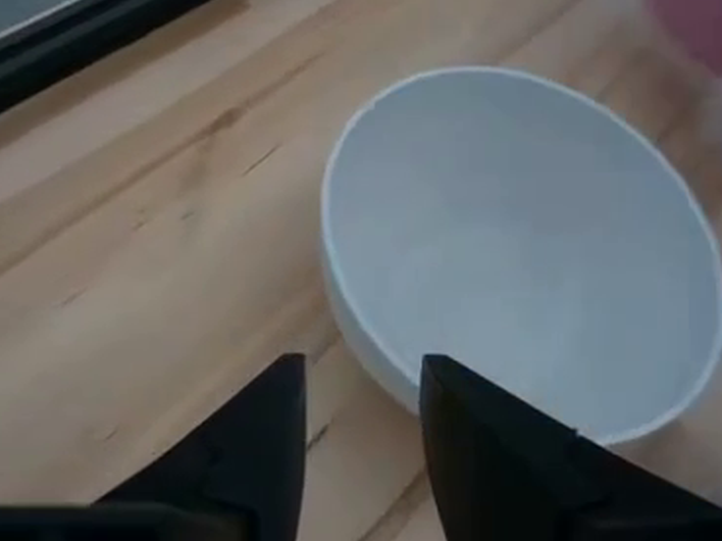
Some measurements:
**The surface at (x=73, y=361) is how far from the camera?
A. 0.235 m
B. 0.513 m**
A

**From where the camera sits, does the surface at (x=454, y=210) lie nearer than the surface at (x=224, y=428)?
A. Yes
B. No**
B

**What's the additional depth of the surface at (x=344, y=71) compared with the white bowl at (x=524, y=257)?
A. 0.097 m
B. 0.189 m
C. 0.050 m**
C

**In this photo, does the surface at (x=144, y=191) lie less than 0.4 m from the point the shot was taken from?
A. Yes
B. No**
A

